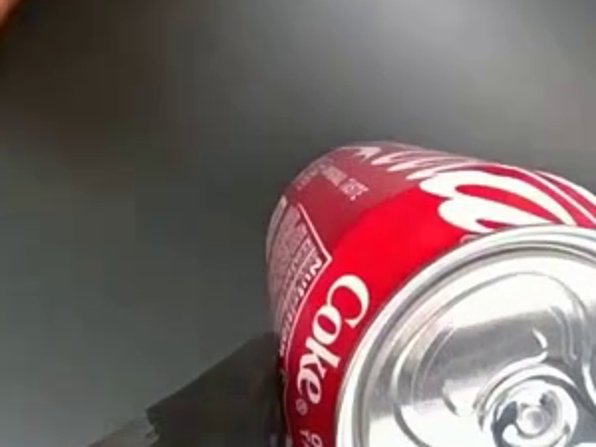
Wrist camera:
1. Need depth of the side wall at column 300, row 362 from the camera. A rough figure will do.
9 centimetres
2. Report the depth value at the red can at column 410, row 273. A rough figure will do.
8 centimetres
3. How far into the scene is the surface at column 181, row 370, counting from the camera? A rough figure will do.
25 centimetres
4. Please tell me the depth of the surface at column 134, row 406 as seen from the camera. A rough figure will do.
25 centimetres
5. How far apart, point to point, are the red can at column 410, row 273 and the side wall at column 300, row 362? A rough figure will do.
2 centimetres
